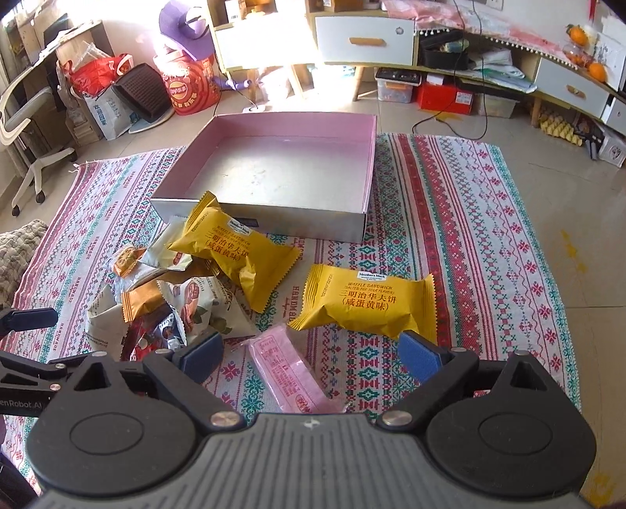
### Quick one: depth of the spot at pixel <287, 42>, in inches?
It's roughly 34.2 in from the lens.

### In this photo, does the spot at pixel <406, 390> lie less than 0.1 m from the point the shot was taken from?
no

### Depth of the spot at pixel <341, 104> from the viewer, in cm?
107.7 cm.

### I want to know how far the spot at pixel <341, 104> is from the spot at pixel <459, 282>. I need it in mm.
Looks like 1067 mm.

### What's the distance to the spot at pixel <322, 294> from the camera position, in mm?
Looks like 227 mm.

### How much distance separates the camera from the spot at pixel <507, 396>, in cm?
Its depth is about 5.5 cm.

